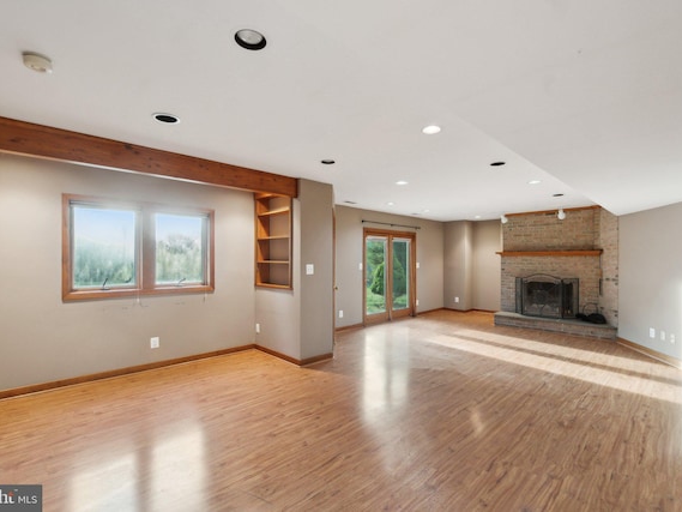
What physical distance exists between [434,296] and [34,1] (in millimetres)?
8922

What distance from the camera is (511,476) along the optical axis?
89.0 inches

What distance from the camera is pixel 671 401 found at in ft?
11.4

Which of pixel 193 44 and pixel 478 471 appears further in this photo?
pixel 478 471

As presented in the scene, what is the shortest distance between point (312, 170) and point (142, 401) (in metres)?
3.09

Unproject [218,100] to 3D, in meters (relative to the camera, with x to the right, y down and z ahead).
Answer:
(-0.82, -1.05, 2.27)

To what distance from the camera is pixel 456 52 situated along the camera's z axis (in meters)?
1.40

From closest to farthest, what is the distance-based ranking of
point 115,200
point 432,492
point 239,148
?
point 432,492 → point 239,148 → point 115,200

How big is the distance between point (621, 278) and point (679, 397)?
292 cm

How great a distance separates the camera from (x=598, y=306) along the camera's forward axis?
6598mm

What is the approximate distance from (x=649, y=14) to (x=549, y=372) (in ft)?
14.0

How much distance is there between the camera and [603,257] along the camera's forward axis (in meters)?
6.51

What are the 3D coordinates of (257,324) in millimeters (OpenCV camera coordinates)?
(-1331, 1082, 5375)

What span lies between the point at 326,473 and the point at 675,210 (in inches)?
229

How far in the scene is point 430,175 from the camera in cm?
423

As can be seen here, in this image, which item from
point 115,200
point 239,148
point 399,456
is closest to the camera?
point 399,456

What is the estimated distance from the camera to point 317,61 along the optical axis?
1.80 metres

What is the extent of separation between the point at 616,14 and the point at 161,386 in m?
4.61

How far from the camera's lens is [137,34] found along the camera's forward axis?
1.59 metres

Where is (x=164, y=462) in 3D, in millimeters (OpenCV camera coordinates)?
(-1255, 1467, 2416)

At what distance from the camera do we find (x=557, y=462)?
242 cm

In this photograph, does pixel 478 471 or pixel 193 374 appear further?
pixel 193 374
